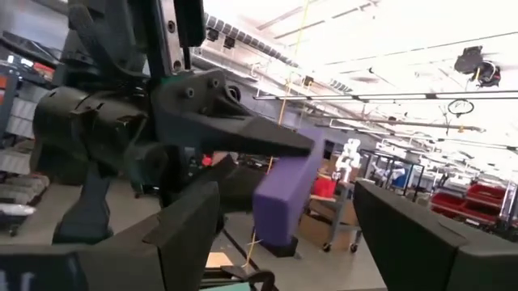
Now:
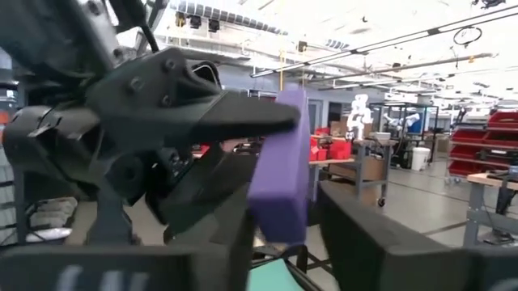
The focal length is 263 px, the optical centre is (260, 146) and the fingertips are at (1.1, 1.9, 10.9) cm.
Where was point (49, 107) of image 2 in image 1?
[87, 92]
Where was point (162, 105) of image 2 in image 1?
[201, 113]
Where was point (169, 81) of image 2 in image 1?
[209, 95]
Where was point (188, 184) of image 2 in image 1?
[200, 186]
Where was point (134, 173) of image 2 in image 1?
[160, 164]
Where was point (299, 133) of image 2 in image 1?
[308, 160]
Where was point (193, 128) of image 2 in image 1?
[227, 138]
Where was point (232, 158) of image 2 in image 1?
[243, 171]
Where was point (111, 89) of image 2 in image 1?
[169, 91]
